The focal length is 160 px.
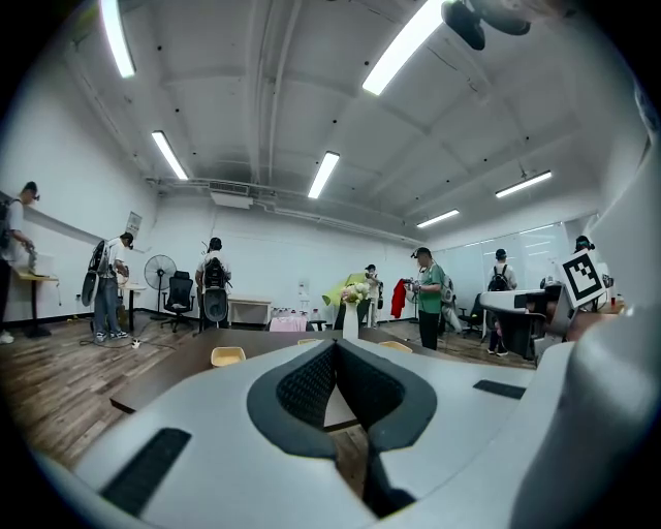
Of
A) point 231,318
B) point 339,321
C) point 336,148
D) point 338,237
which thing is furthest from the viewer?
point 338,237

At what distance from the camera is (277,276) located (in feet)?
11.561

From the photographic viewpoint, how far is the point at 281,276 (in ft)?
11.668

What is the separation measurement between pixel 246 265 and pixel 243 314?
1.133 meters

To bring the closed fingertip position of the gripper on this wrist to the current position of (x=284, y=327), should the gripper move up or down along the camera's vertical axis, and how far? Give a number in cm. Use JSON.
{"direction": "down", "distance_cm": 46.7}

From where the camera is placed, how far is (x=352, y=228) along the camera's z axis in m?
4.106

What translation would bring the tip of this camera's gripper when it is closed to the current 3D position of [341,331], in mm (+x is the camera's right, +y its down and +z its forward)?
(64, 439, 964)

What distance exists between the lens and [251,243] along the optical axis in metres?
3.455

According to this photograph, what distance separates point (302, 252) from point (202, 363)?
3.491 meters

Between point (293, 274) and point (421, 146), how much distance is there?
3853 mm

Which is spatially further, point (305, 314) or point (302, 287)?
point (302, 287)

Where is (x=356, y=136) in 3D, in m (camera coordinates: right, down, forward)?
(0.448, -2.231, 2.296)

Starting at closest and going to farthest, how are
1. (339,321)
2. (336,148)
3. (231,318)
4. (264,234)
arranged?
1. (339,321)
2. (336,148)
3. (231,318)
4. (264,234)

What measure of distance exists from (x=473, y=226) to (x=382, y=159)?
3.195m

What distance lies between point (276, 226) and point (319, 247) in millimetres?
1219

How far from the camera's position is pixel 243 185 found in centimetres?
271.6

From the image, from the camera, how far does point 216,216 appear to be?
322.8 cm

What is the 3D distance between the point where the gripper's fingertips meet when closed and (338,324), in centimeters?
198.3

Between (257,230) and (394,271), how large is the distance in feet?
13.470

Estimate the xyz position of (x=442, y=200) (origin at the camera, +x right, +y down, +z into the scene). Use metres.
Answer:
(3.176, -1.783, 3.743)

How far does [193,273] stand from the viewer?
2.835 meters

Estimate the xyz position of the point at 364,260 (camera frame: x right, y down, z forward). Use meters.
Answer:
(0.939, -0.067, 4.425)

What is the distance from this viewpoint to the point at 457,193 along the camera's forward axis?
3.284m

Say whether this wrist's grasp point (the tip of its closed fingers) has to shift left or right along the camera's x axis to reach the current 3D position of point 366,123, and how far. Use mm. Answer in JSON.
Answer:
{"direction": "right", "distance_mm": 558}

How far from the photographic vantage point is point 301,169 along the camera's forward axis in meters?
3.112

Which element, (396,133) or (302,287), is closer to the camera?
(396,133)
